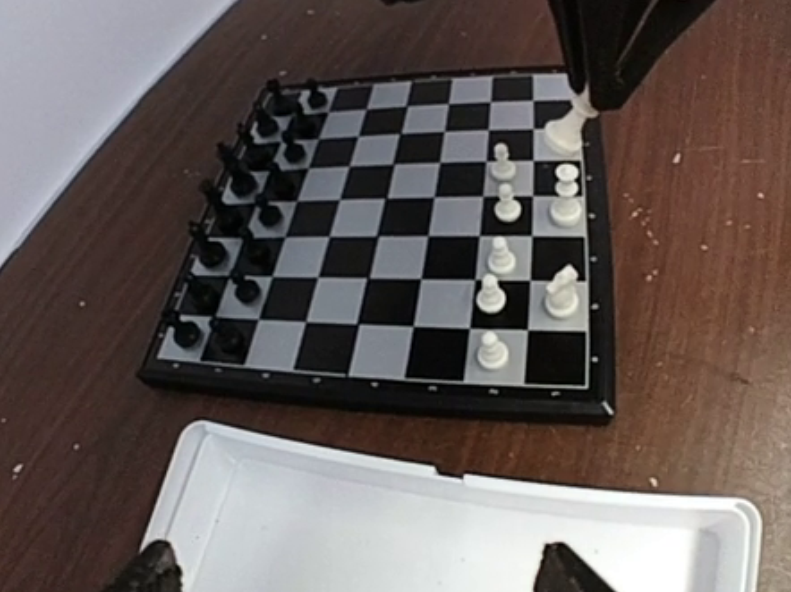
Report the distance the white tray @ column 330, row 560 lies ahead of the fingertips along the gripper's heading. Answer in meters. 0.13 meters.
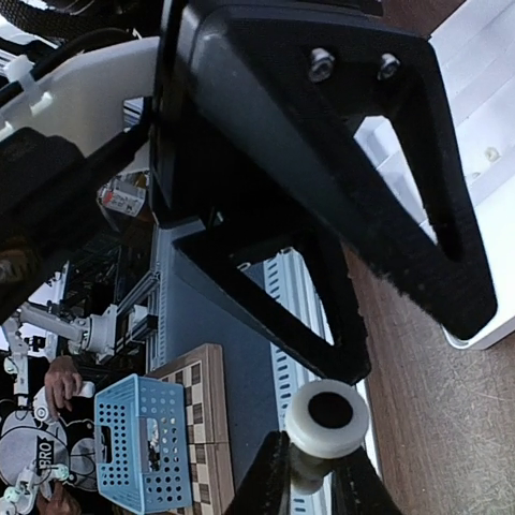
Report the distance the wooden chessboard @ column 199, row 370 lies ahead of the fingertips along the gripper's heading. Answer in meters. 0.32 meters.
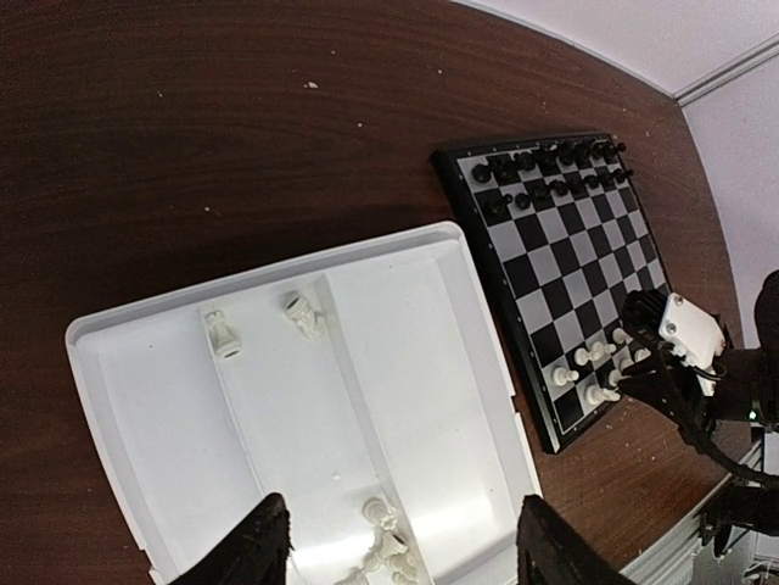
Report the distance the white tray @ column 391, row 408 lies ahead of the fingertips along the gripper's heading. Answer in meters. 0.17 meters.
